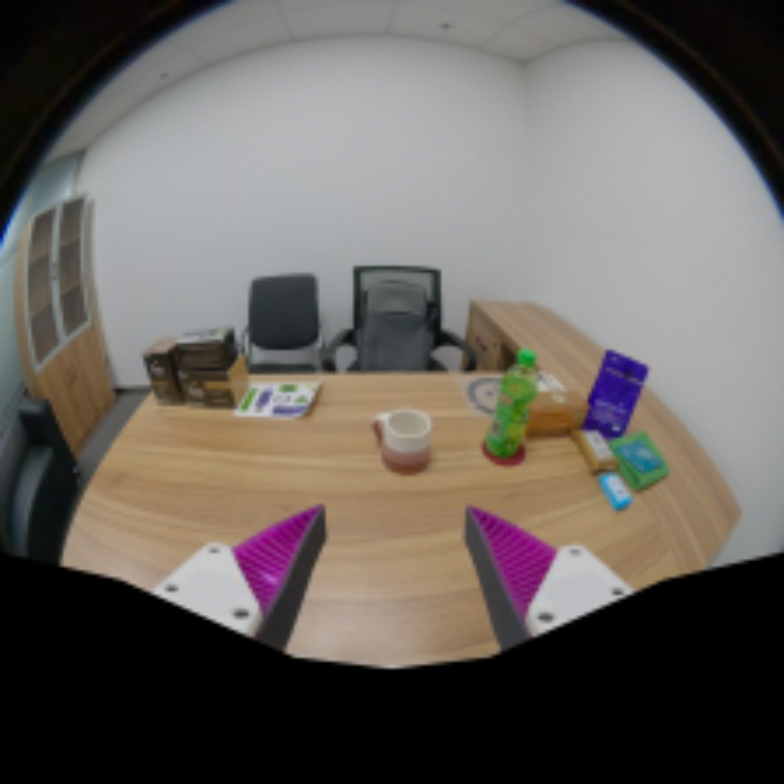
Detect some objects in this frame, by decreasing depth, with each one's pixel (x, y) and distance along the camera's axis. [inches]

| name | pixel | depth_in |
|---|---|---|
| black office chair | [281, 309] | 57.7 |
| wooden cabinet | [484, 337] | 51.5 |
| black office chair | [397, 313] | 50.4 |
| white paper booklet | [288, 400] | 25.9 |
| dark brown box | [218, 390] | 23.1 |
| dark brown box | [162, 369] | 22.2 |
| dark brown box | [211, 348] | 21.3 |
| purple pouch | [614, 397] | 21.3 |
| brown tissue box | [554, 414] | 21.2 |
| brown snack package | [596, 453] | 19.2 |
| ceramic mug | [404, 435] | 18.1 |
| green plastic bottle | [519, 386] | 17.8 |
| green packet | [642, 463] | 17.6 |
| blue small packet | [614, 488] | 16.6 |

